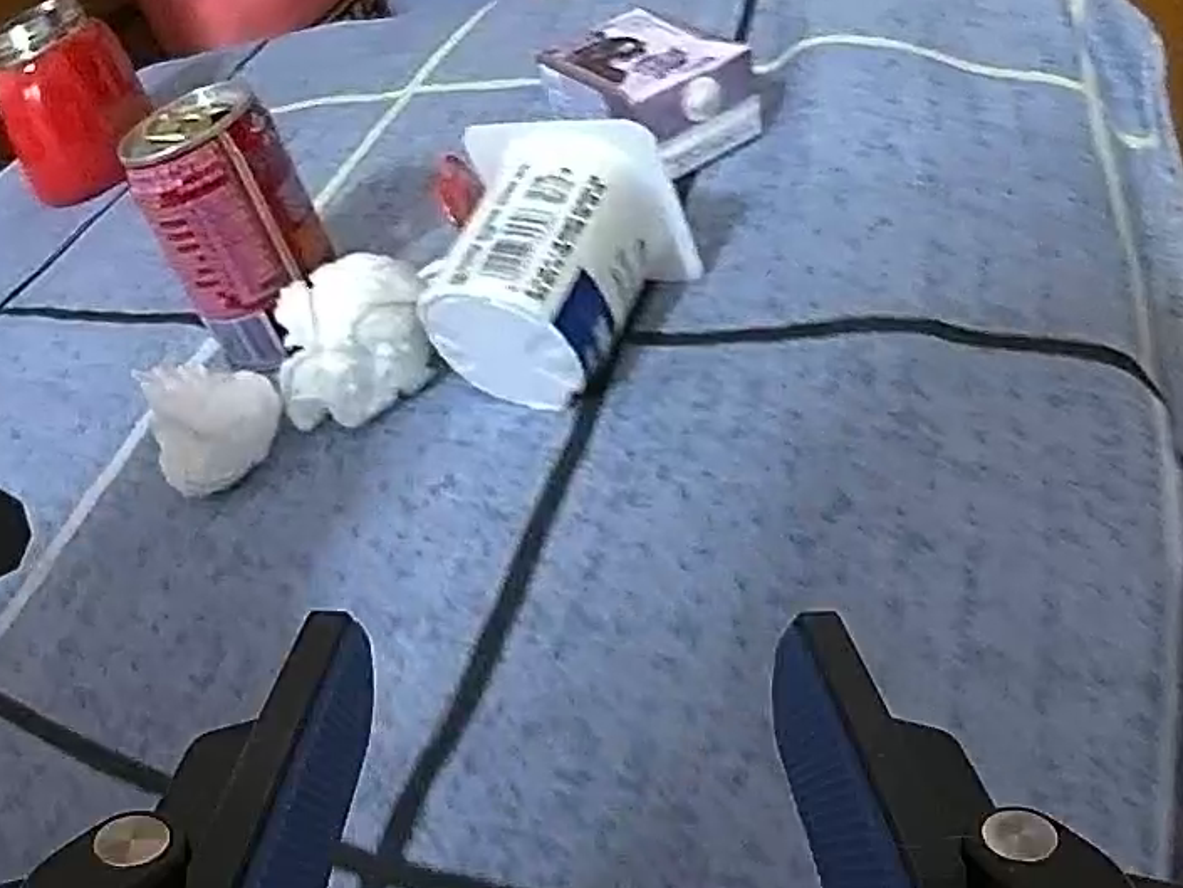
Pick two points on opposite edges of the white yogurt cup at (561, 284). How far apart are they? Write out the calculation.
Physical size ≈ 8.1 cm
Edges: (527, 405), (608, 119)
Size in the image = sqrt((608 - 527)^2 + (405 - 119)^2) = 297 px
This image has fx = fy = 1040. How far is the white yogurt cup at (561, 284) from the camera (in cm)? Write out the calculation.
Depth = focal length * physical size / size in the image = 1040 * 8.1 / 297 = 28.4 cm
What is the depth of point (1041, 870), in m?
0.069
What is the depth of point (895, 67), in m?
0.365
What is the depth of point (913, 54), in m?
0.372
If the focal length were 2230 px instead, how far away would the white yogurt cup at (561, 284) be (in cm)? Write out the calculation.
Depth = focal length * physical size / size in the image = 2230 * 8.1 / 297 = 60.8 cm
